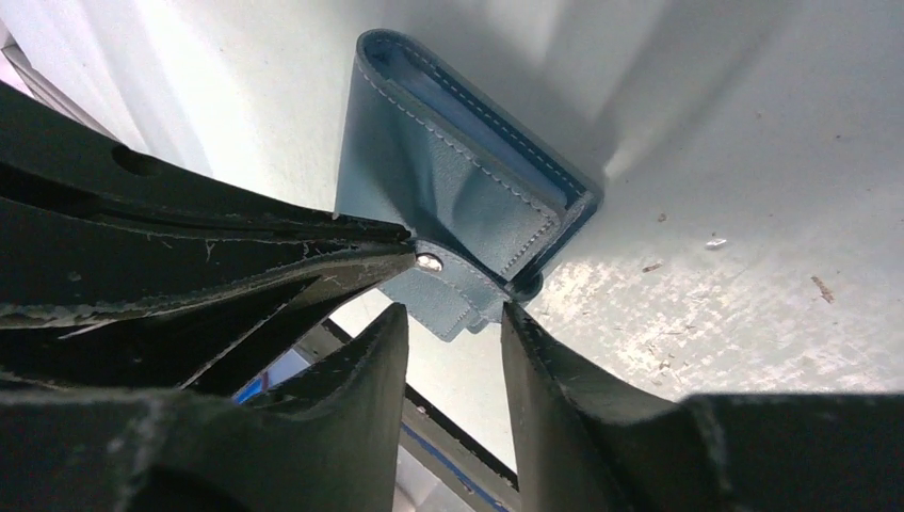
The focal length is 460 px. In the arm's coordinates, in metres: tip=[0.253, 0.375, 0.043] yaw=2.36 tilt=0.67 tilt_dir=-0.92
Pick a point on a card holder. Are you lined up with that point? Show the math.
Card holder: pixel (450, 173)
Going straight down, the gripper lands at: (472, 292)
Offset right in the picture ≈ -0.009 m
Offset up in the picture ≈ 0.043 m
Picture right, in the arm's axes = (cos(yaw), sin(yaw)) = (cos(2.36), sin(2.36)) = (-0.710, 0.704)
Picture up, in the arm's axes = (-sin(yaw), cos(yaw)) = (-0.704, -0.710)
Move = offset right × picture right + offset up × picture up = -0.009 × (-0.710, 0.704) + 0.043 × (-0.704, -0.710) = (-0.024, -0.037) m
Goal = tip + move = (0.253, 0.375) + (-0.024, -0.037) = (0.229, 0.338) m
Distance to move = √((-0.024)² + (-0.037)²) = 0.044 m
Lined up (within 0.02 m)? 0.044 ≥ 0.02, so no
